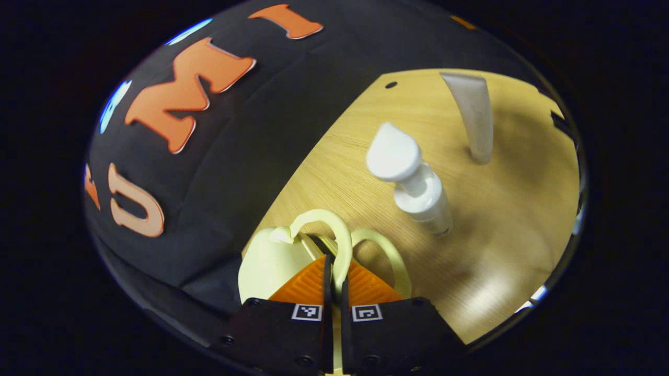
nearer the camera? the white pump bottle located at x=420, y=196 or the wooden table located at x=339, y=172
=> the white pump bottle
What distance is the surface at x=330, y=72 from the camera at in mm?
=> 412mm
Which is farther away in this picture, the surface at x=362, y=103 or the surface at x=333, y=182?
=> the surface at x=362, y=103
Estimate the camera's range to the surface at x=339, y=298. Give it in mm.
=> 82mm
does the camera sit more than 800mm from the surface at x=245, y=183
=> no
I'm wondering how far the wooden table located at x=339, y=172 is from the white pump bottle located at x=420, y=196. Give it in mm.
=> 353mm
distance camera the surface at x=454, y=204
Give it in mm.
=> 209mm
